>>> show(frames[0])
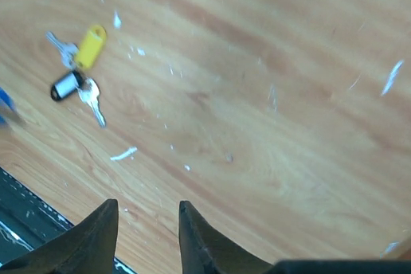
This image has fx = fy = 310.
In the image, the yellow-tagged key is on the left.
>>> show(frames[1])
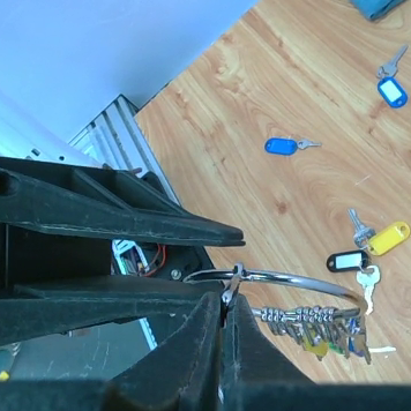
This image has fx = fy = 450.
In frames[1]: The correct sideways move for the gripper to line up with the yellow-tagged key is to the right.
